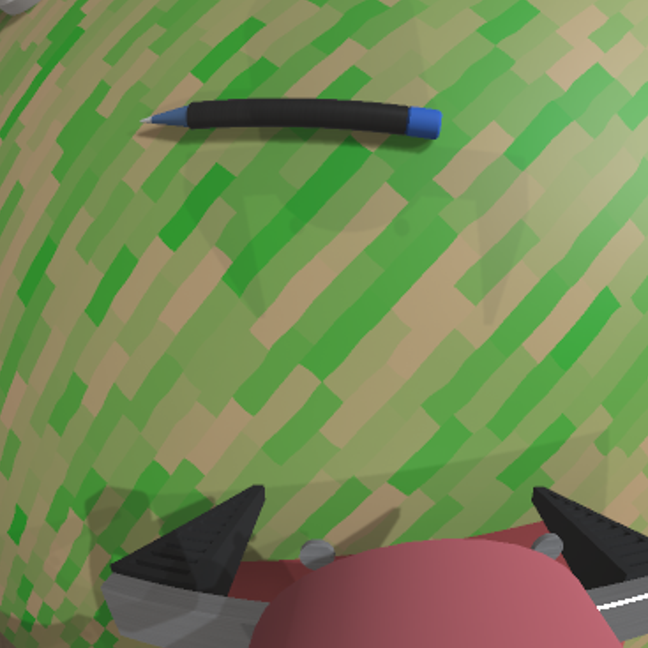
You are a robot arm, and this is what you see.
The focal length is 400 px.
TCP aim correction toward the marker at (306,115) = Left 0.035 m; up 0.132 m
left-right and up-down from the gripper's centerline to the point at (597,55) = Right 0.106 m; up 0.189 m
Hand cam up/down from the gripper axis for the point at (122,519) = Down
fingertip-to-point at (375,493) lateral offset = Left 0.008 m
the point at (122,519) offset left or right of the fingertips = Left 0.147 m
